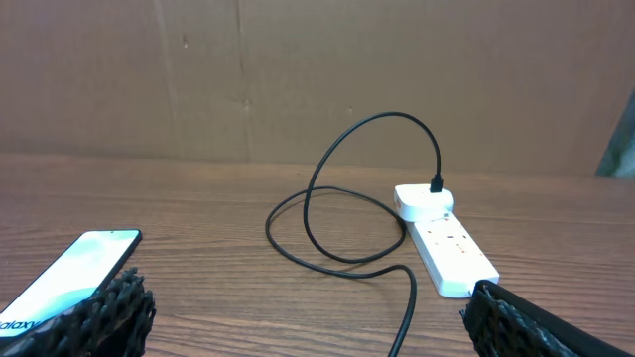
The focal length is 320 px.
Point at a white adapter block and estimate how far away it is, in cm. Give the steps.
Position in the image: (422, 204)
Opposite edges: (424, 184), (424, 220)
Apparent size = 220 - 184 = 36 px
Actual size: about 4.6 cm
Distance from the camera = focal length * actual size / apparent size = 320 * 4.6 / 36 = 40.9 cm
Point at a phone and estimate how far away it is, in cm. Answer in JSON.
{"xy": [82, 272], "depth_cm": 34.7}
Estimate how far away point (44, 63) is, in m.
0.601
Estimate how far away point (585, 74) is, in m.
0.515
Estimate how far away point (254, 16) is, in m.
0.528
